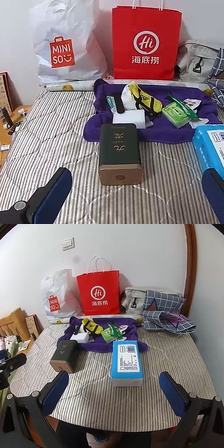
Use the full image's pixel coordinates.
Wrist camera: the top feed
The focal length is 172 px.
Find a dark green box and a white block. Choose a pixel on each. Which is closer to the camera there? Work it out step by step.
Dark green box: pixel (120, 152), depth ~ 32.1 cm
White block: pixel (128, 116), depth ~ 42.8 cm
Compare the depths: 32.1 < 42.8
Closer to the camera: dark green box
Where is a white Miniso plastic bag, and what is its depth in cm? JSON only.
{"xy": [64, 45], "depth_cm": 47.2}
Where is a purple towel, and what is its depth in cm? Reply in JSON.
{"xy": [162, 133], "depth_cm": 41.0}
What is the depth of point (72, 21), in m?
0.44
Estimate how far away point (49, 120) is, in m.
0.46
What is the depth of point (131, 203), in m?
0.31
